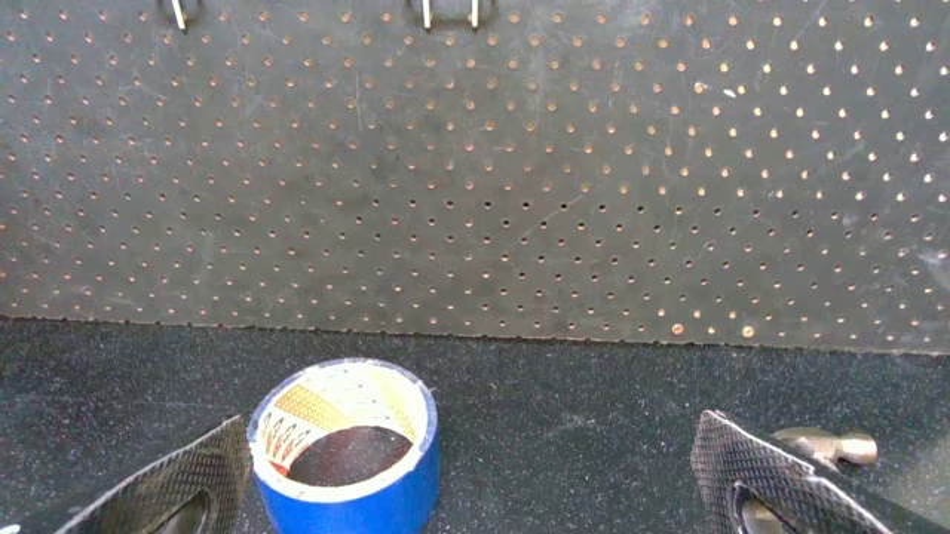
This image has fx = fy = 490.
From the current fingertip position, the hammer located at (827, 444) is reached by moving 19.6 cm to the right, 13.9 cm down and 12.2 cm forward.
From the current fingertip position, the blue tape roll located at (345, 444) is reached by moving 7.5 cm to the left, 14.5 cm down and 12.3 cm forward.
